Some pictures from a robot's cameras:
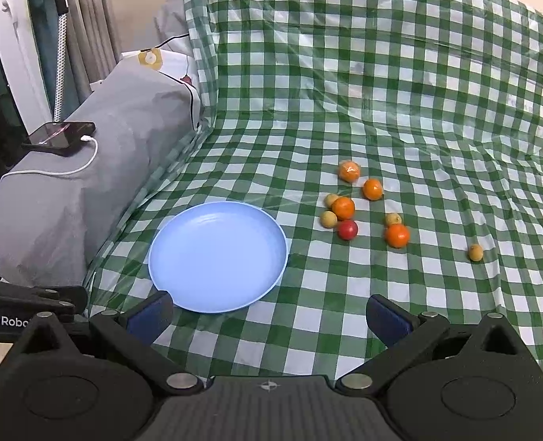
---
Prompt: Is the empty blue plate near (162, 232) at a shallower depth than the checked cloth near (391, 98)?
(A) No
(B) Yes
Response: B

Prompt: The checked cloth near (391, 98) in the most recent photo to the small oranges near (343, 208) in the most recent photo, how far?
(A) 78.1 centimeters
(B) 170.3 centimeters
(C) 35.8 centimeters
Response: C

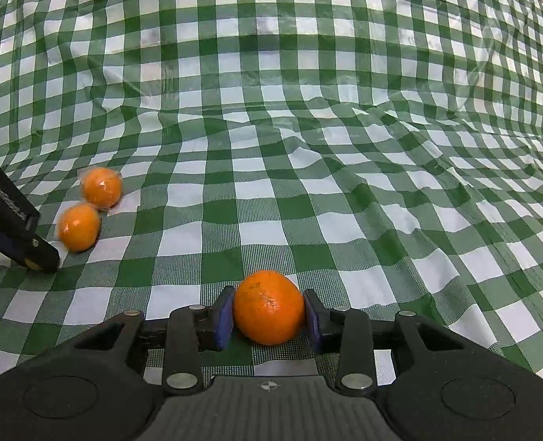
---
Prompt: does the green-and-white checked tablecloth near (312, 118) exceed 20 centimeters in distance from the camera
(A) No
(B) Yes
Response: B

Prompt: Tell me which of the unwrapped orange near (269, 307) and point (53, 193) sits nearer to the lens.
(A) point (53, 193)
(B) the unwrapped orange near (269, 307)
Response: B

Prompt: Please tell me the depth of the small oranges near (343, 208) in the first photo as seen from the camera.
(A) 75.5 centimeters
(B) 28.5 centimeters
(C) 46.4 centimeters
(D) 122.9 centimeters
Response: C

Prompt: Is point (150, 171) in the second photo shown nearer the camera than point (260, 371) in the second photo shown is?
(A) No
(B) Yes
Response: A

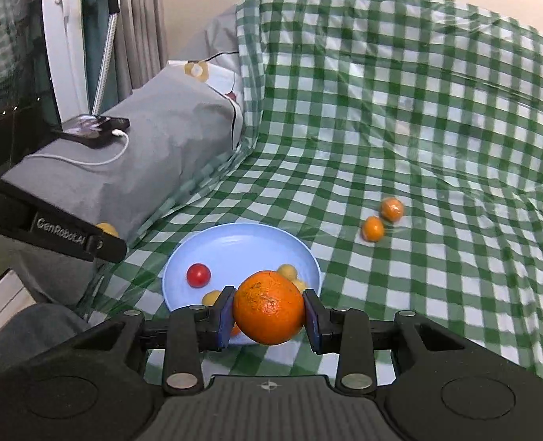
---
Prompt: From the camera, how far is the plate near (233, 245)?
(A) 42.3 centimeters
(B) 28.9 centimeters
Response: A

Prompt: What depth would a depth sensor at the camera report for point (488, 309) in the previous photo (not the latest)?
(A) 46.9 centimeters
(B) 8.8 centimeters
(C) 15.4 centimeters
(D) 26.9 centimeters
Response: C

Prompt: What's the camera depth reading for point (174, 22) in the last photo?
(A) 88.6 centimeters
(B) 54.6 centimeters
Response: A

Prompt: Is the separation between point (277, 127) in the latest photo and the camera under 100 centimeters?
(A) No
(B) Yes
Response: B

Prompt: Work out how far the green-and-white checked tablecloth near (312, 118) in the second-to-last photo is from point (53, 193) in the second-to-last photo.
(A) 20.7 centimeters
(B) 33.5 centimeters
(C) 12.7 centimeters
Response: B

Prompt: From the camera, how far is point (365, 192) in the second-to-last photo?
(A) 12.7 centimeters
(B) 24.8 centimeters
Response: B

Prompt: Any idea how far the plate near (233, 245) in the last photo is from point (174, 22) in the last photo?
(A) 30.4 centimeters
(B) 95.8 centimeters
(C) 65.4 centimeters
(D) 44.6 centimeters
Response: B

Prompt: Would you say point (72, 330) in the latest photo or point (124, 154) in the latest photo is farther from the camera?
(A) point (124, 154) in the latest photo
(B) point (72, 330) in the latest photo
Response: A

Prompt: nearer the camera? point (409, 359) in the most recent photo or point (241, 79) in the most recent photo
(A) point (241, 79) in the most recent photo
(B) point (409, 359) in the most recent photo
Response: B

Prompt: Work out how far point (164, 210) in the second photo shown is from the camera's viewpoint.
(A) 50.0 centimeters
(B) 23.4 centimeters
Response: B

